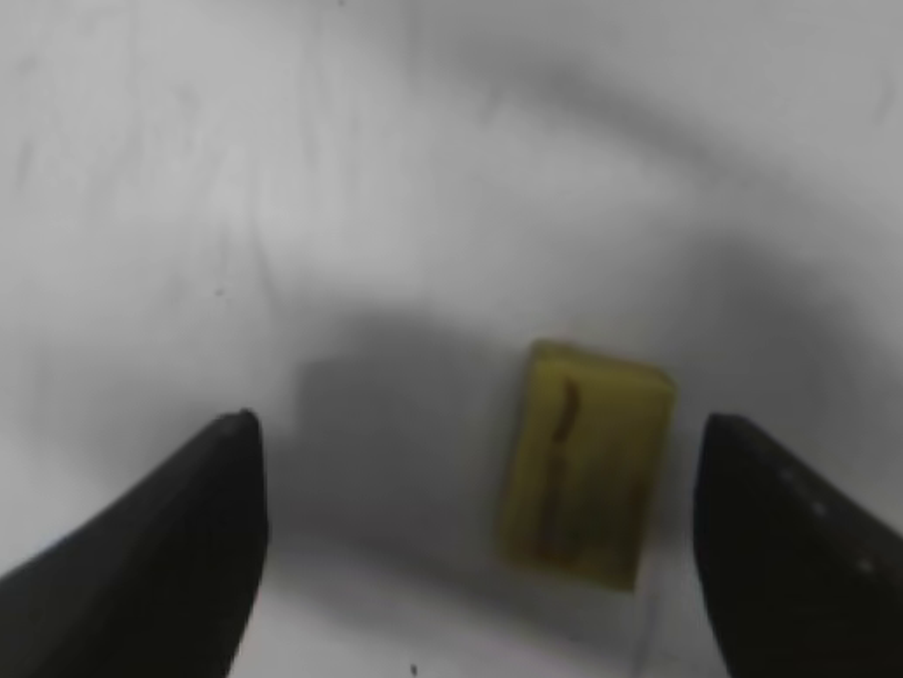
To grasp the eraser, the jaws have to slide right.
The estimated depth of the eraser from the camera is 13 centimetres.
